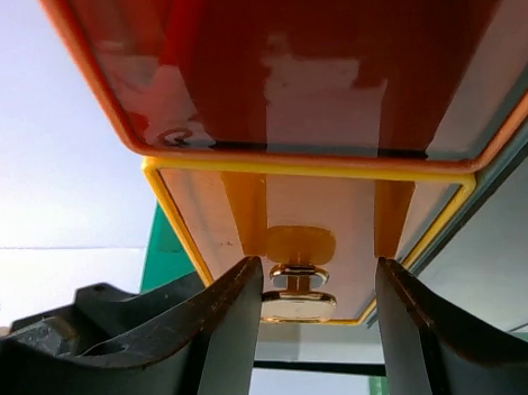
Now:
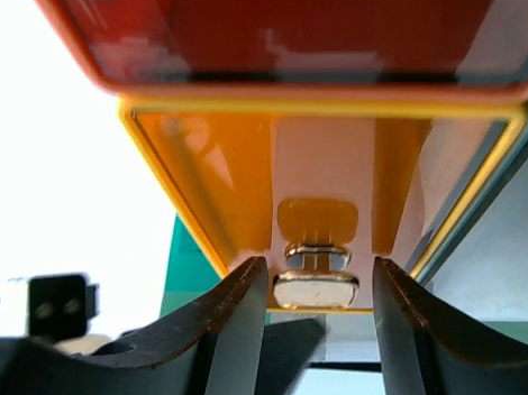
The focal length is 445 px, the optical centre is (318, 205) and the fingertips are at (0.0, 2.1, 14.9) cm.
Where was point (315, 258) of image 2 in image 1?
[297, 278]
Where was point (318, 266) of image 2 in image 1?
[300, 285]
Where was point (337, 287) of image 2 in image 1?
[316, 304]
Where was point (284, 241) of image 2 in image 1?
[271, 263]
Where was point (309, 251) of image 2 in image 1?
[292, 273]
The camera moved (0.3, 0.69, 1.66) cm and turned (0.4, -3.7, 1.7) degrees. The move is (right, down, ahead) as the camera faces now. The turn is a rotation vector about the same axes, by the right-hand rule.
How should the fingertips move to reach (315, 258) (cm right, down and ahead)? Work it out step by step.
Same point in image 1: (297, 278)
Lens distortion: too large to triangulate
Depth by eye ≈ 13.9 cm
Right of the camera = (x - centre x) × depth / focal length = (315 - 318) × 13.9 / 445 = -0.1 cm
Down from the camera = (y - centre y) × depth / focal length = (258 - 205) × 13.9 / 445 = 1.7 cm
Offset = (right, down, depth) - fingertips = (-0.1, 1.7, 13.9) - (0.0, 2.1, 14.9) = (-0.1, -0.4, -1.0) cm
Would closing now pinch that exact spot? maybe
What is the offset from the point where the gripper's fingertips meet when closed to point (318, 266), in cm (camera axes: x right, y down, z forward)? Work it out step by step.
Same point in image 1: (300, 285)
Lens distortion: too large to triangulate
Depth by eye ≈ 14.3 cm
Right of the camera = (x - centre x) × depth / focal length = (318 - 318) × 14.3 / 445 = 0.0 cm
Down from the camera = (y - centre y) × depth / focal length = (266 - 205) × 14.3 / 445 = 2.0 cm
Offset = (right, down, depth) - fingertips = (0.0, 2.0, 14.3) - (0.0, 2.1, 14.9) = (0.0, -0.1, -0.6) cm
Would closing now pinch that exact spot? yes
